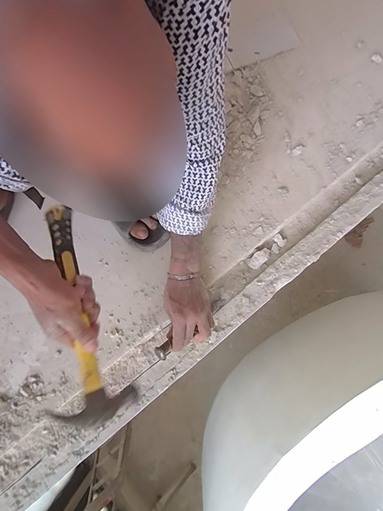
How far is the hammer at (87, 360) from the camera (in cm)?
41.0
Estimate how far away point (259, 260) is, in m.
0.589
